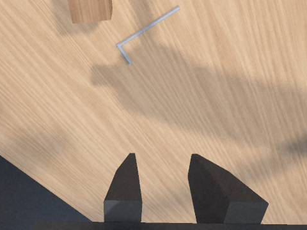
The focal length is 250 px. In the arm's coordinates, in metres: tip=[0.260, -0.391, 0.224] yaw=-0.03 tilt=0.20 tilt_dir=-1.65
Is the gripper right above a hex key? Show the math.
Hex key: pixel (143, 30)
Spot straight below the gripper: (143, 32)
Offset right in the picture ≈ -0.001 m
Offset up in the picture ≈ 0.005 m
Picture right, in the arm's axes = (cos(yaw), sin(yaw)) = (cos(-0.03), sin(-0.03)) = (1.000, -0.030)
Picture up, in the arm's axes = (-sin(yaw), cos(yaw)) = (0.030, 1.000)
Move = offset right · picture right + offset up · picture up = -0.001 · (1.000, -0.030) + 0.005 · (0.030, 1.000) = (-0.001, 0.005) m
Goal = tip + move = (0.260, -0.391) + (-0.001, 0.005) = (0.259, -0.386) m
Length of the move = √((-0.001)² + 0.005²) = 0.005 m
Lined up (within 0.02 m)? 0.005 < 0.02, so yes
